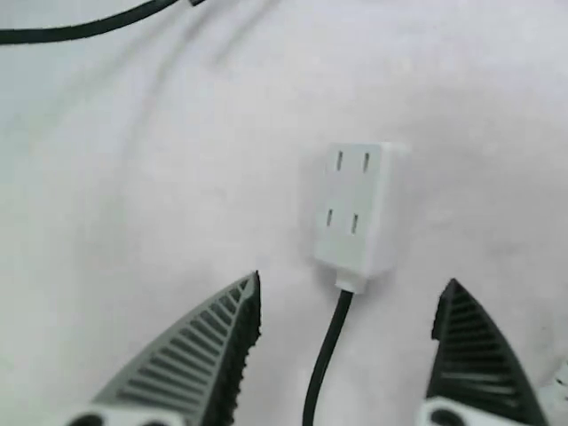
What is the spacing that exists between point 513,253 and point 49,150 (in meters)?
0.197

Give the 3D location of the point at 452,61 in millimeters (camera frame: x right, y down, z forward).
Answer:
(61, -51, 140)

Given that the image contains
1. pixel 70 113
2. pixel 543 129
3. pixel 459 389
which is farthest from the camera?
pixel 70 113

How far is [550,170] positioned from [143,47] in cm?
16.3

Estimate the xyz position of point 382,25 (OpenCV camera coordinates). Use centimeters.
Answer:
(3.8, -6.5, 14.4)

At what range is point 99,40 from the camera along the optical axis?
178mm

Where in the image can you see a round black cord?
(324,364)

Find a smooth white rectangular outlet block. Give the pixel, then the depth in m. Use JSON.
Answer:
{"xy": [355, 208], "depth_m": 0.152}

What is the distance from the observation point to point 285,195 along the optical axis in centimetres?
15.9

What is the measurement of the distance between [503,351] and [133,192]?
0.483 feet

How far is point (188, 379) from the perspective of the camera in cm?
8.9

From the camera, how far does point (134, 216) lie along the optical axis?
0.177 metres

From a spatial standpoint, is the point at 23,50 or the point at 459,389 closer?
the point at 459,389

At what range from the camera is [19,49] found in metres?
0.189

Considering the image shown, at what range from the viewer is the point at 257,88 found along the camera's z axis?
16.0 cm

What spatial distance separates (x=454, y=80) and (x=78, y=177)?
0.160 m

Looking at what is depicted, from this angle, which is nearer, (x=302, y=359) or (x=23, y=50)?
(x=302, y=359)

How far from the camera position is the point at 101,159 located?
180 mm

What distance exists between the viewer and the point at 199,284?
6.73 inches
